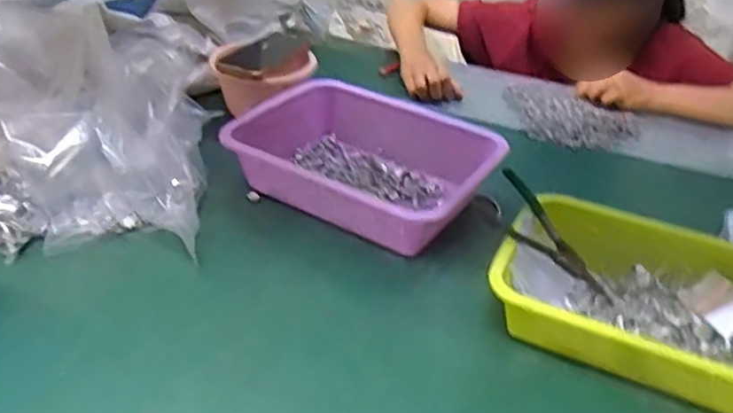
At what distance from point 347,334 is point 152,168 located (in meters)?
0.261

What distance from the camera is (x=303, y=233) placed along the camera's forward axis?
2.541ft

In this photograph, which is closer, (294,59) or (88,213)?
(88,213)

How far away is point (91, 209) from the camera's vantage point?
29.14 inches

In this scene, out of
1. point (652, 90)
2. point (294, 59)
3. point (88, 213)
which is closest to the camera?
point (88, 213)

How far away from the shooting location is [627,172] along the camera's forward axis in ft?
3.176

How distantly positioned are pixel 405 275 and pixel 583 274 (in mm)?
186

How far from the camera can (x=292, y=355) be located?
2.099 ft

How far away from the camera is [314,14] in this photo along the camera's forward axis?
2.290 m

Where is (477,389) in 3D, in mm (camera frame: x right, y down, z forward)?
(102, 168, 599)

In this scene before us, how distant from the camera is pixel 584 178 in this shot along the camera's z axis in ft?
3.249

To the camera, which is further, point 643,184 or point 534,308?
point 643,184

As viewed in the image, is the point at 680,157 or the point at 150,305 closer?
the point at 150,305

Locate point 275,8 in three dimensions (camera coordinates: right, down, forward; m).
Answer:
(-0.149, -0.322, 1.077)

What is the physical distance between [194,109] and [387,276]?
0.402 meters

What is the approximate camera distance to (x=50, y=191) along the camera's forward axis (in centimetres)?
72.6

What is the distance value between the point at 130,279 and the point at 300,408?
0.233 metres

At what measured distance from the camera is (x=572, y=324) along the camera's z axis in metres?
0.593

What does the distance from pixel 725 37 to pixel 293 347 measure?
137.2 centimetres

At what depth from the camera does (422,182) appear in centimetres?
84.3

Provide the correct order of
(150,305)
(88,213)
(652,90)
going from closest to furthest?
(150,305) → (88,213) → (652,90)

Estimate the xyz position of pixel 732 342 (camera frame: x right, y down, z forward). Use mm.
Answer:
(340, 127, 604)

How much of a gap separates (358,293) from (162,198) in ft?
0.751
